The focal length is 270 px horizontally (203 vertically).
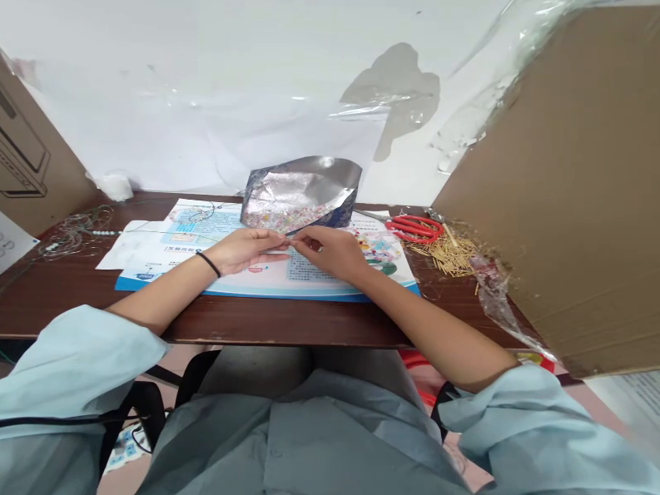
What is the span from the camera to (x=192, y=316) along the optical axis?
306mm

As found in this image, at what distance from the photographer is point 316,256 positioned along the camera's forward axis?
34.6cm

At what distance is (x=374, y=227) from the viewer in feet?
1.692

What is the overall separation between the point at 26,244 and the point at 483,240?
28.46 inches

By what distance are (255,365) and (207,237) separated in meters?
0.297

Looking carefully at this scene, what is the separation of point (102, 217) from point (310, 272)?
0.394m

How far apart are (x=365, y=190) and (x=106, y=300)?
0.510 m

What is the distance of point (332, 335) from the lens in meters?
0.314

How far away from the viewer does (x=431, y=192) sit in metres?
0.590

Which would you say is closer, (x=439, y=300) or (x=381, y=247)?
(x=439, y=300)

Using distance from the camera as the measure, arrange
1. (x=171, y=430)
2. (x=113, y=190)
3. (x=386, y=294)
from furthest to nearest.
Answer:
(x=113, y=190) > (x=171, y=430) > (x=386, y=294)

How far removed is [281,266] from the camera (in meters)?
0.399

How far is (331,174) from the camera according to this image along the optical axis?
52.5 centimetres

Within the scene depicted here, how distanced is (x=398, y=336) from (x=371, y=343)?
3.8 cm

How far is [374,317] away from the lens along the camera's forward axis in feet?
1.150

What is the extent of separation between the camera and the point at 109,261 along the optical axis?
1.173 feet

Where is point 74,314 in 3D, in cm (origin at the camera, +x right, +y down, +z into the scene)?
(-24.2, 8.3, 22.0)

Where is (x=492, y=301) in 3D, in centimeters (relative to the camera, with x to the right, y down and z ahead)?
(23.0, 10.3, 39.7)

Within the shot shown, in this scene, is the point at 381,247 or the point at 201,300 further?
the point at 381,247

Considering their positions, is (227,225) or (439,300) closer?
(439,300)

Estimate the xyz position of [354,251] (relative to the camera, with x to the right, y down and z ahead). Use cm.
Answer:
(3.0, 0.7, 34.0)

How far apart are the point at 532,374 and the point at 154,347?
1.208ft

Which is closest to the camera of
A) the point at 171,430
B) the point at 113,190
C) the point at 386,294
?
the point at 386,294
